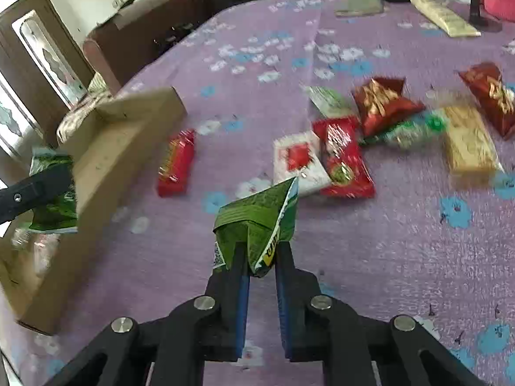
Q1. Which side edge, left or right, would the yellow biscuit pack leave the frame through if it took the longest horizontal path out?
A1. left

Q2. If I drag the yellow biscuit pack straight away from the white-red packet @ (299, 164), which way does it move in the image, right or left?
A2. right

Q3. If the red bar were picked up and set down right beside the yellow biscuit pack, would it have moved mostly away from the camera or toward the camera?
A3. toward the camera

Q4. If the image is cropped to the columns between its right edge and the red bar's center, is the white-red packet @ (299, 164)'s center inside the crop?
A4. yes

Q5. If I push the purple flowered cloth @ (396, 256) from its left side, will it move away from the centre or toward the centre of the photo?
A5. away from the centre

